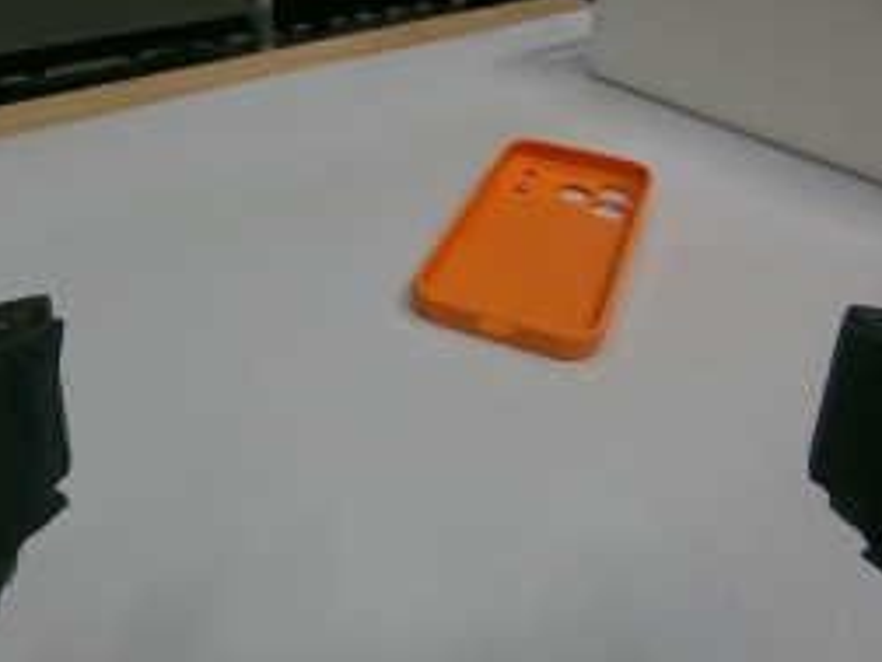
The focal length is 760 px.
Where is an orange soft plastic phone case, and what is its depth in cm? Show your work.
Location: (519, 274)
Edges: (458, 216), (621, 270)
Apparent span = √((621 - 458)² + (270 - 216)²) = 172 px
Real span ≈ 7.5 cm
Depth = focal length · real span / apparent span = 760 · 7.5 / 172 = 33.1 cm
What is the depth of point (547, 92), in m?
0.489
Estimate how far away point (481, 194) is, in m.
0.359
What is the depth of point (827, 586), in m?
0.204
